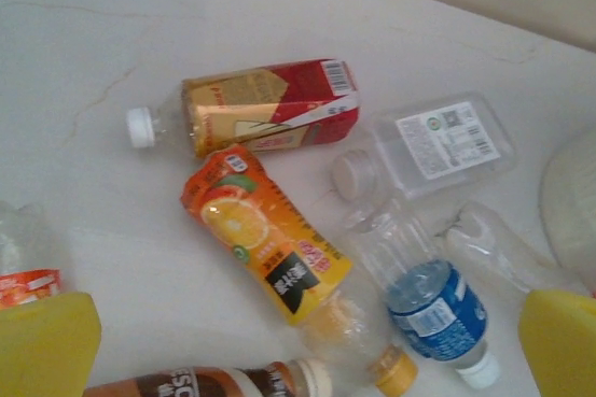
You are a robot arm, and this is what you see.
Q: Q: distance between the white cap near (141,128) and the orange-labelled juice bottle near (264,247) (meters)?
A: approx 0.127 m
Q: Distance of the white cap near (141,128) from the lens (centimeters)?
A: About 31.1 cm from the camera.
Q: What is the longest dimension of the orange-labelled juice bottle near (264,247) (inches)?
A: I'd say 8.0 in.
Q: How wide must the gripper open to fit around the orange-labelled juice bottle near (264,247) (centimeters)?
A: It measures about 5.4 cm.
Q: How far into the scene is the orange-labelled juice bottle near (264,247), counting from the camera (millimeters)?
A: Close to 283 mm.
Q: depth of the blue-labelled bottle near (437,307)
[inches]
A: Somewhere near 11.3 in.
